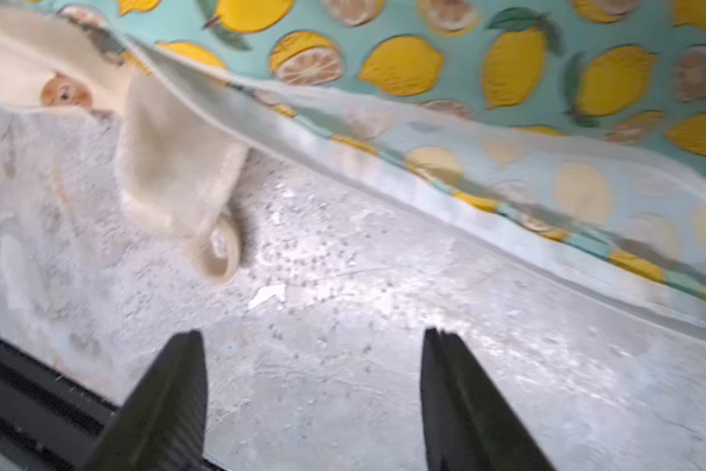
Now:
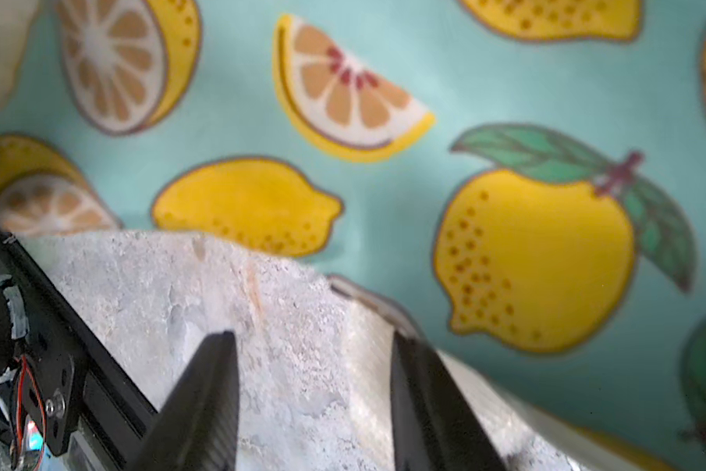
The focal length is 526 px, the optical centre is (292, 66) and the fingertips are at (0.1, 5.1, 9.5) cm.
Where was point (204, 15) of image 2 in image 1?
out of view
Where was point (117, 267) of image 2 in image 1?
out of view
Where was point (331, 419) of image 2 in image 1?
[126, 261]
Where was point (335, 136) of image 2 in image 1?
out of view
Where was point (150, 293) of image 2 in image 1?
out of view
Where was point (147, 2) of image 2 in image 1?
out of view
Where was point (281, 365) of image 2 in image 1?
[85, 237]
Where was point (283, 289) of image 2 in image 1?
[83, 177]
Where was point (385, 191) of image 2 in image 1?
out of view
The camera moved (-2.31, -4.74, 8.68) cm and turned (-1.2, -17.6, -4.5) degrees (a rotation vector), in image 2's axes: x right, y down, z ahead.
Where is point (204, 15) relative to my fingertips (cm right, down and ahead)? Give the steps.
Same point in image 1: out of view, so can't triangulate
Depth ≈ 7.6 cm
Right of the camera = (x - centre x) × depth / focal length = (204 - 292) × 7.6 / 526 = -1.3 cm
Down from the camera = (y - centre y) × depth / focal length = (15 - 66) × 7.6 / 526 = -0.7 cm
From the fingertips = (right, down, depth) - fingertips = (-1.3, -0.7, 7.6) - (0.1, 5.1, 9.5) = (-1.4, -5.8, -1.9) cm
Between the fingers? no
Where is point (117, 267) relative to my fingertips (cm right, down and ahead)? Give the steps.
Same point in image 1: out of view, so can't triangulate
Depth ≈ 32.2 cm
Right of the camera ≈ -10.8 cm
Down from the camera ≈ 11.5 cm
From the fingertips = (right, down, depth) - fingertips = (-10.8, 11.5, 32.2) - (0.1, 5.1, 9.5) = (-10.9, 6.4, 22.7) cm
Between the fingers? no
